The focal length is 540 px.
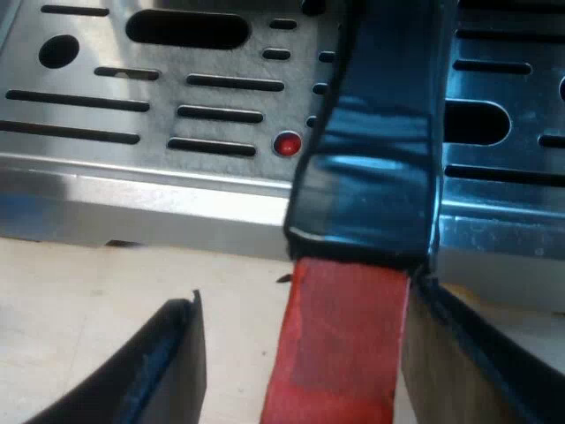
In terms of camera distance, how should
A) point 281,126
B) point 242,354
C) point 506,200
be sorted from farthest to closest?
point 242,354
point 281,126
point 506,200

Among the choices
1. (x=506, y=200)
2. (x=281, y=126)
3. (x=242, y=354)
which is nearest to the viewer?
(x=506, y=200)

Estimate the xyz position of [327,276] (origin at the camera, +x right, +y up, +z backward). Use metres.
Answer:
(0.006, -0.010, -0.093)

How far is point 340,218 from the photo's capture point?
0.092m

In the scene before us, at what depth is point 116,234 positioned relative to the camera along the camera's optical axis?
23.9 cm

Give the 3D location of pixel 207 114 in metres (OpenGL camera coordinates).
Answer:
(-0.035, 0.044, -0.224)

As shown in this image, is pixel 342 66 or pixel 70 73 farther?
pixel 70 73

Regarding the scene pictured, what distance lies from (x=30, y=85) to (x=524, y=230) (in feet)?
0.693

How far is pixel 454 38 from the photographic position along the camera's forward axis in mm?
226

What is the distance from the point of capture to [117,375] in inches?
3.48

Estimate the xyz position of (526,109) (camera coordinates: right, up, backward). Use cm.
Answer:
(9.1, 4.3, -20.9)

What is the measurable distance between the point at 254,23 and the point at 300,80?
0.123ft

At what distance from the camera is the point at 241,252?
23.8 centimetres

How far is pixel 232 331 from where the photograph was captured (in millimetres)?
245

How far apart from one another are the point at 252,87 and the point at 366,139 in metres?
0.141

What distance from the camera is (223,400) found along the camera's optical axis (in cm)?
23.4

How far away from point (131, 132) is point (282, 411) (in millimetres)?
166

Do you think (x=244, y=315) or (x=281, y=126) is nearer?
(x=281, y=126)

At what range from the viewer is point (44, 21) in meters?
0.251

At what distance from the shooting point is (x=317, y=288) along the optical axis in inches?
3.63

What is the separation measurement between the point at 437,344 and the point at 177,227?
143mm

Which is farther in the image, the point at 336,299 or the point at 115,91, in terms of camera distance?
the point at 115,91

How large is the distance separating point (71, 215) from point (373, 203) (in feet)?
0.571
